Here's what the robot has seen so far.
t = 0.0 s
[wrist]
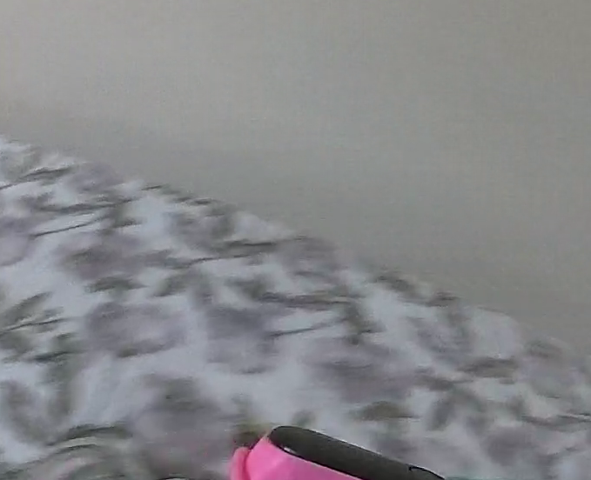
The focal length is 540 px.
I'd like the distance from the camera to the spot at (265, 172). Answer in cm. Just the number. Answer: 47.3
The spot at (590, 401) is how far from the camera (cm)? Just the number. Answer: 37.3
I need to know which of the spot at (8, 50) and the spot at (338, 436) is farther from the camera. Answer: spot at (8, 50)
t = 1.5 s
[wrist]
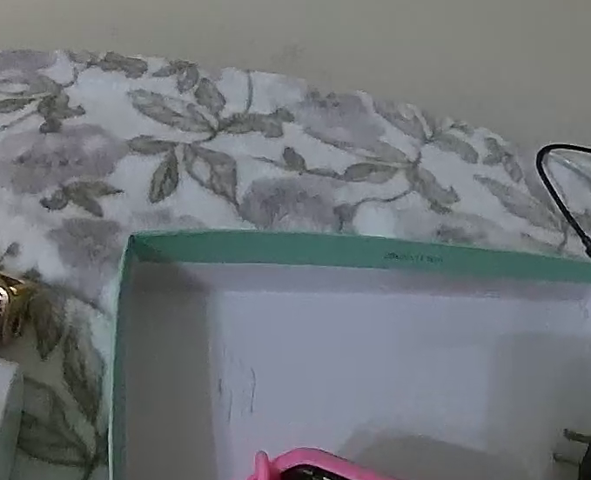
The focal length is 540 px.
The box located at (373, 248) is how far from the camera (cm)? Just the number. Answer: 21.1
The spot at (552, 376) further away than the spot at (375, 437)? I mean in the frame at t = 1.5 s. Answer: Yes.
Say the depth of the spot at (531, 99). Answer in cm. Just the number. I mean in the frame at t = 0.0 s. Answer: 36.8
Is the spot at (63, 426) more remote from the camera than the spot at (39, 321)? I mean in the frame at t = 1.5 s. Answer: No.
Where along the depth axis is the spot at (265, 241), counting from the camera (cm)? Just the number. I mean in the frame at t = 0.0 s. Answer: 43.6
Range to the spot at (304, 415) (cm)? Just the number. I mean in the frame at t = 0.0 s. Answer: 31.8
